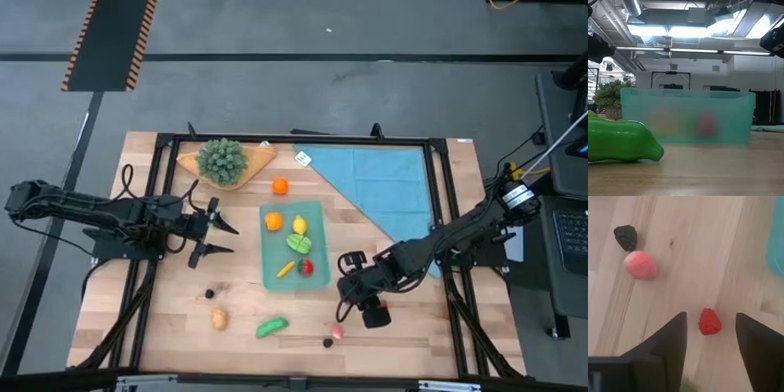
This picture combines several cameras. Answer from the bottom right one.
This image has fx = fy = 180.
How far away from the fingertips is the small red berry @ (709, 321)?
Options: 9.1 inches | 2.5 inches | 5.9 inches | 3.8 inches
2.5 inches
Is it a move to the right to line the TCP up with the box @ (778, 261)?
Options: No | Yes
Yes
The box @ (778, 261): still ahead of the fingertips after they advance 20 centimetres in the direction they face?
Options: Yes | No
No
